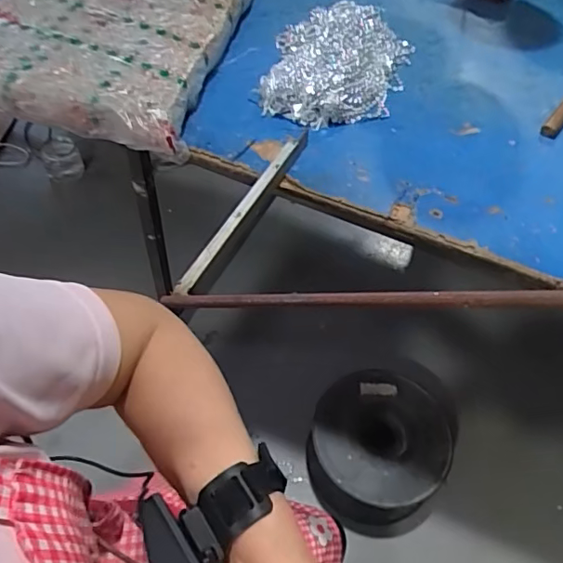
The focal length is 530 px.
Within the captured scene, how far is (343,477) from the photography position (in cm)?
106.4

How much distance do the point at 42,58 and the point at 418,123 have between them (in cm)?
59.8

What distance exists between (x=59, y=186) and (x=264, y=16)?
114.4 centimetres

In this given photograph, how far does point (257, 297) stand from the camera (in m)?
0.51

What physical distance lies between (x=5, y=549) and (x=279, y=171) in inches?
23.14

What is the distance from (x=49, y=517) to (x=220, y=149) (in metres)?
0.60

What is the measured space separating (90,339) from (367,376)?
942 mm

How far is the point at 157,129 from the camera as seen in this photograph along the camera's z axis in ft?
2.43

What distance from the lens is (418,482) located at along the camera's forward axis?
1050 millimetres

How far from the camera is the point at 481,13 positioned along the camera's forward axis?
114.0cm

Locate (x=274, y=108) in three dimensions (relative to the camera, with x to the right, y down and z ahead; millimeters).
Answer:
(-11, -275, 851)

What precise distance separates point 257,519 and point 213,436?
0.06 m

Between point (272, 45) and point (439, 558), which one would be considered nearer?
point (272, 45)

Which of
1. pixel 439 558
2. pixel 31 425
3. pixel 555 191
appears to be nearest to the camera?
pixel 31 425

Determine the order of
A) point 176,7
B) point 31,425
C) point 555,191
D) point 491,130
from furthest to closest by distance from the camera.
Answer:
point 176,7, point 491,130, point 555,191, point 31,425

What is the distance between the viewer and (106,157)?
185.0 cm

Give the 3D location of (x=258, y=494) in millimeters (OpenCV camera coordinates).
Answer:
(-13, 126, 312)

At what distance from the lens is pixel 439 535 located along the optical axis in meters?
1.13

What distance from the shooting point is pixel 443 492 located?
1187 millimetres

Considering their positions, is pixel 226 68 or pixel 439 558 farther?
pixel 439 558

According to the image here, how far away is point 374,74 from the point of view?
3.023 feet

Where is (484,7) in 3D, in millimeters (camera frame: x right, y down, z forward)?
(443, -595, 1153)
